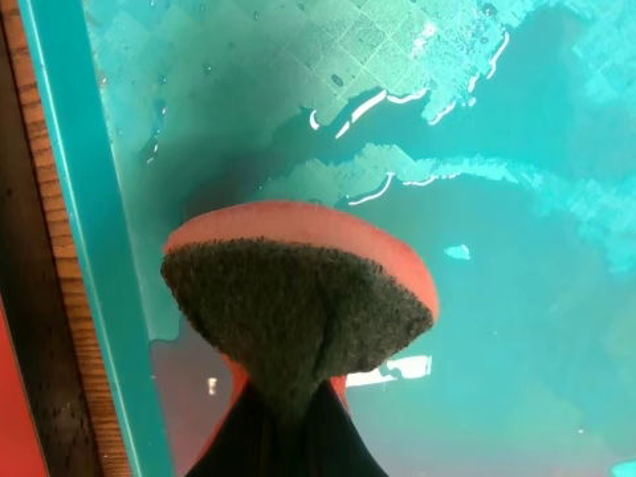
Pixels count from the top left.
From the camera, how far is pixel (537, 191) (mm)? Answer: The camera is 167 millimeters from pixel (537, 191).
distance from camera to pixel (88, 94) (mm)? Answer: About 145 millimeters from the camera.
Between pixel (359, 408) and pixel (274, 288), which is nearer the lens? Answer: The nearer one is pixel (274, 288).
